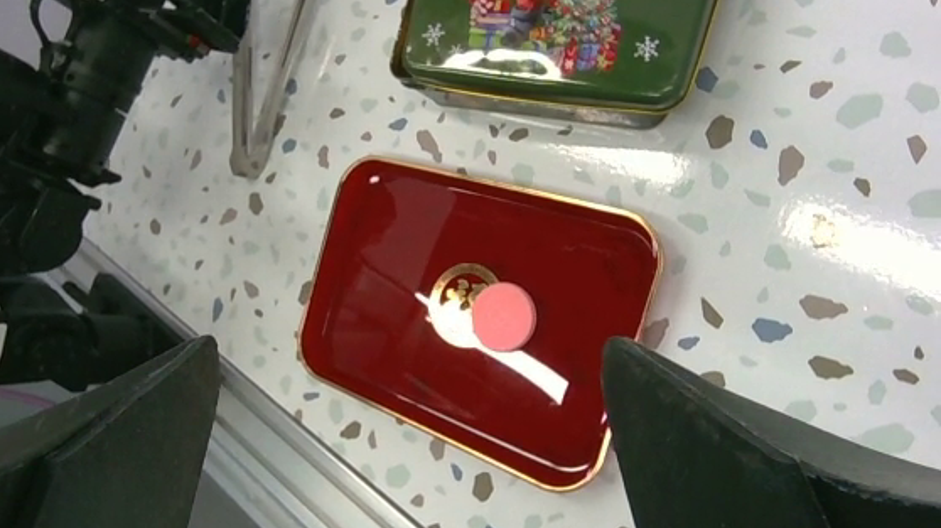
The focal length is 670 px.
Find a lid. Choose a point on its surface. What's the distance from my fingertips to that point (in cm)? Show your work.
Where the fingertips would meet: pixel (408, 353), depth ≈ 14.9 cm
Lid: pixel (419, 237), depth ≈ 47.0 cm
Forward = object depth - fingertip depth = 47.0 - 14.9 = 32.1 cm
Right of the fingertips ≈ 0.4 cm
Down from the fingertips ≈ -4.4 cm
Distance = sqrt(forward^2 + right^2 + down^2) = sqrt(32.1^2 + 0.4^2 + (-4.4)^2) = 32.4 cm
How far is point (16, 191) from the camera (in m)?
0.44
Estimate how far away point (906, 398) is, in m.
0.31
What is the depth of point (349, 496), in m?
0.48
